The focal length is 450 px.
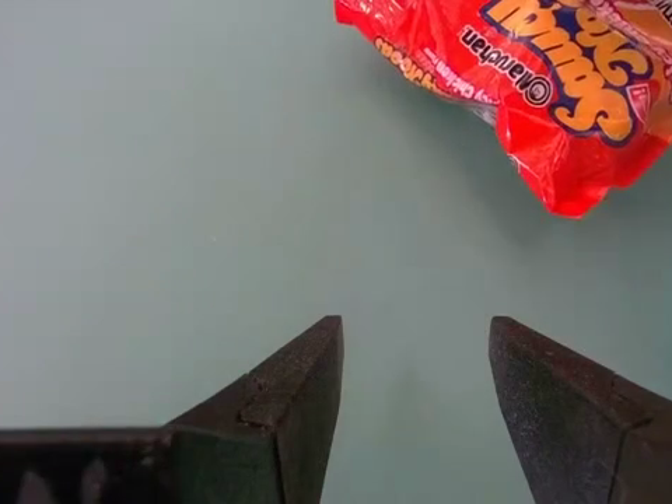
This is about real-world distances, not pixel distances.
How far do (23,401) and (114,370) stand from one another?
34 millimetres

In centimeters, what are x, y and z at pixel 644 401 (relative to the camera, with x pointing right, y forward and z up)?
(4.5, 6.1, -2.2)

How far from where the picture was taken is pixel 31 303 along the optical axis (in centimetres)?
19.0

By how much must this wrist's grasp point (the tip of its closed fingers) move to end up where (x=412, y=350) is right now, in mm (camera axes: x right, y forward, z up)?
(9, 63, -18)

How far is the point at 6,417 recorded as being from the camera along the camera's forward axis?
176 mm

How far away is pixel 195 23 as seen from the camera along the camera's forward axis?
23.3cm

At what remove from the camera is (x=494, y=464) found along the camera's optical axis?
0.511 ft

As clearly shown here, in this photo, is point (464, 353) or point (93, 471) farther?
point (464, 353)

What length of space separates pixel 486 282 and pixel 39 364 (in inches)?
6.92

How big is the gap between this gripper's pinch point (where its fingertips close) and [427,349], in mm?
67

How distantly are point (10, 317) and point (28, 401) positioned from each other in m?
0.035

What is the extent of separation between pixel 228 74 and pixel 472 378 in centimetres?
17.5

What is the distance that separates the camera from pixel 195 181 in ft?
0.666

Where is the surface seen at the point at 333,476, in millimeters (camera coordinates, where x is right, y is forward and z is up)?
(0, 159, -79)

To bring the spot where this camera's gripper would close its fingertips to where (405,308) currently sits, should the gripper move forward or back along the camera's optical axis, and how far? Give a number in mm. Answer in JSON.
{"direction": "forward", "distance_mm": 69}

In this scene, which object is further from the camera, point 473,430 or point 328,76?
point 328,76

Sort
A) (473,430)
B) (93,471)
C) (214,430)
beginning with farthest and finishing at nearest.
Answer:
1. (473,430)
2. (214,430)
3. (93,471)

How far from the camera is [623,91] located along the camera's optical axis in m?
0.134

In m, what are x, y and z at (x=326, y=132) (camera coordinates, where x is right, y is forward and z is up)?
(-0.004, 0.206, 0.054)

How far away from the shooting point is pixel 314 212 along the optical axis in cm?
19.4

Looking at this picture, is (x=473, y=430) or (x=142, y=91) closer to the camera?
(x=473, y=430)

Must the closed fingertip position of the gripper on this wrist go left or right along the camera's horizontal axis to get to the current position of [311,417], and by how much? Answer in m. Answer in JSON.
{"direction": "left", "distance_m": 0.024}

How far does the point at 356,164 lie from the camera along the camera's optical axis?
200mm

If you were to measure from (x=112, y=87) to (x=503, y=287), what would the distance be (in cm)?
20.0

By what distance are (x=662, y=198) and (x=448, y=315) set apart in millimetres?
109

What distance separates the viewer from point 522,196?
189 mm

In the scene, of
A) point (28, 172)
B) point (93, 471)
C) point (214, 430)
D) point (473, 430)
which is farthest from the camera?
point (28, 172)
